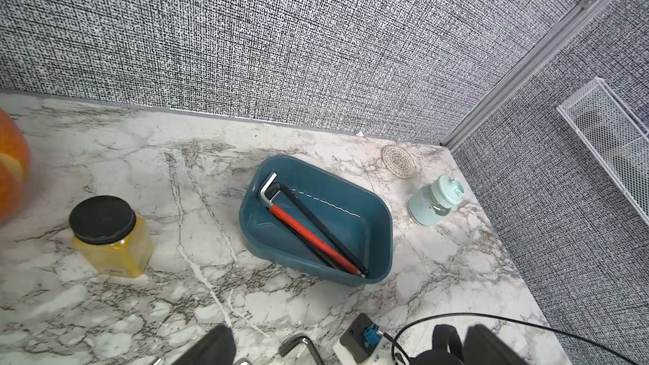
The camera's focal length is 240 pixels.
| the jar seen at (110, 236) along-axis distance ahead of gripper | 0.117m |
| the jar seen at (110, 236) left-right relation to gripper | left |
| the red-sleeved key seen at (309, 236) left or right of hand | left |
| range to the storage box seen at (343, 217) from gripper tips | 0.374m |
| the red-sleeved key seen at (309, 236) depth along approach from fingertips | 0.266m |
